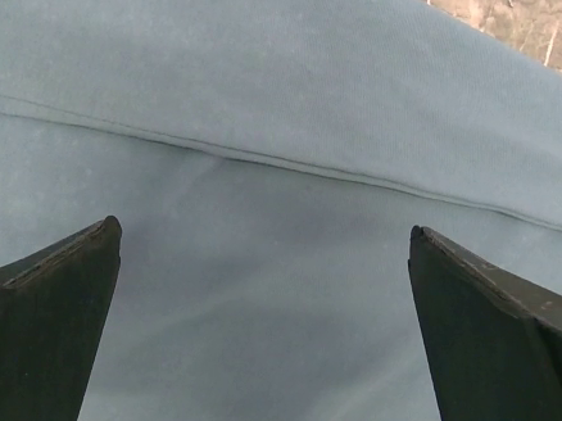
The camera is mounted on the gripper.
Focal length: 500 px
the cloth @ (100,44) distance from fingertips - 11.6 cm
